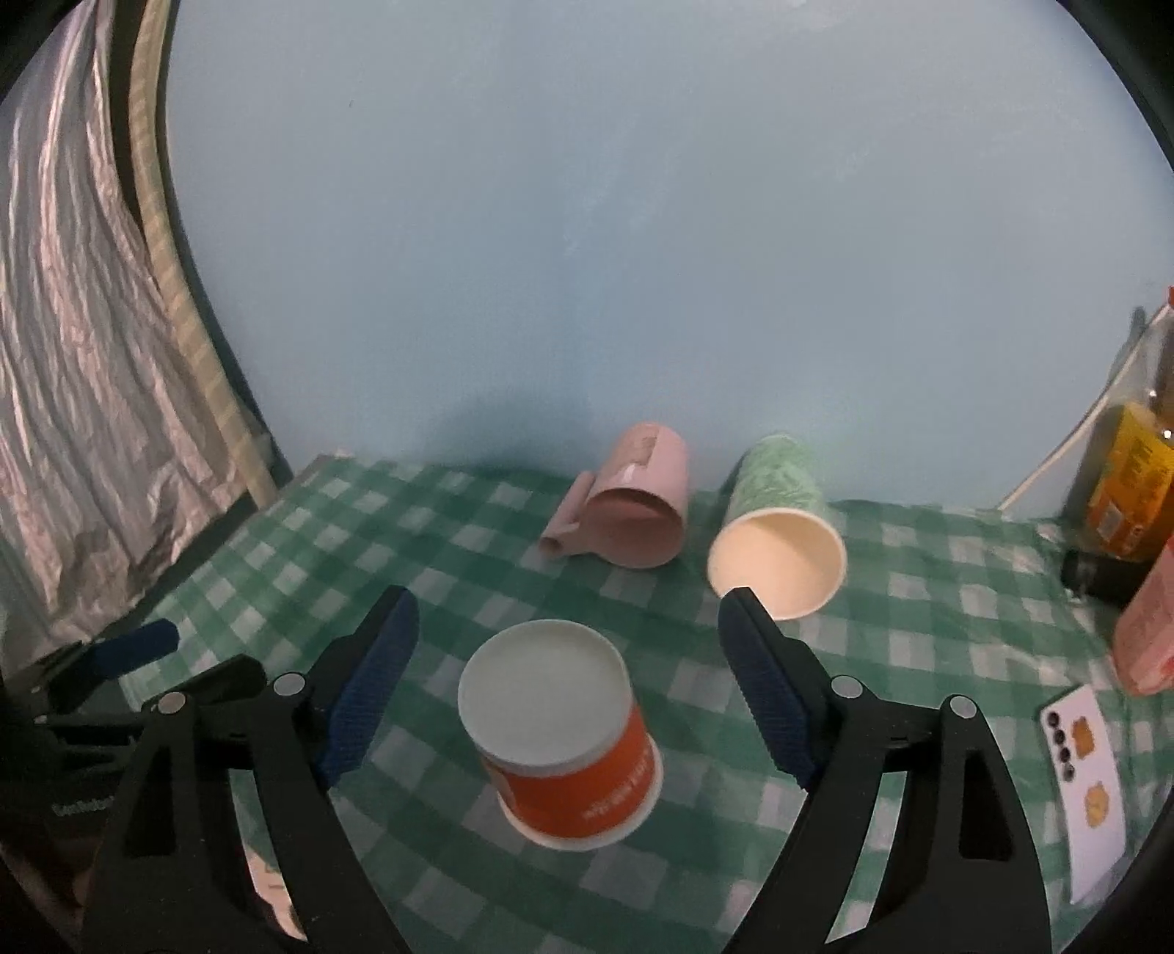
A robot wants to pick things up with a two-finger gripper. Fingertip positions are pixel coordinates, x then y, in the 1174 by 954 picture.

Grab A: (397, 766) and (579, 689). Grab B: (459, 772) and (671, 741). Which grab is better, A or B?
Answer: B

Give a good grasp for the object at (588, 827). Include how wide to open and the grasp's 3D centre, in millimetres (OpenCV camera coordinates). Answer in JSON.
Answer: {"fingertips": [[459, 762], [660, 704]], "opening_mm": 80, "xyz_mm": [-4, 98, 150]}

